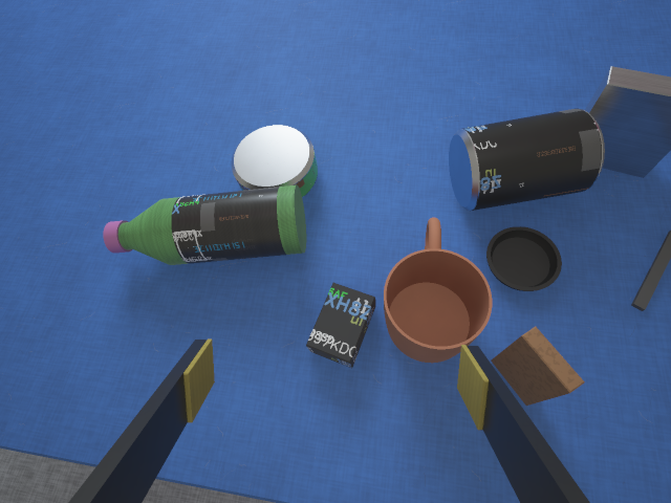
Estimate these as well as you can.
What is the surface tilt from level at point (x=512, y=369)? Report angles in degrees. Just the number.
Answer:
90
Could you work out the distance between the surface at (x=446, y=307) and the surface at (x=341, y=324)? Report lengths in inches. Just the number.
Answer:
3.7
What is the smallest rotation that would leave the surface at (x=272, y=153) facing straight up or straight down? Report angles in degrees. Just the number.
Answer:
0
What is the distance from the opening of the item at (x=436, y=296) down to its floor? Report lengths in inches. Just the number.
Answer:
2.3
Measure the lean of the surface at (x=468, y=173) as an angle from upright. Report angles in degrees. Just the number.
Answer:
1
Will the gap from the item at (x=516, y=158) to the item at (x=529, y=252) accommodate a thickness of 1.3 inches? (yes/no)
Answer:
no
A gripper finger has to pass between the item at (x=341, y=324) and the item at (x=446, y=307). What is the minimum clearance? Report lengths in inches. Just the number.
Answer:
0.4
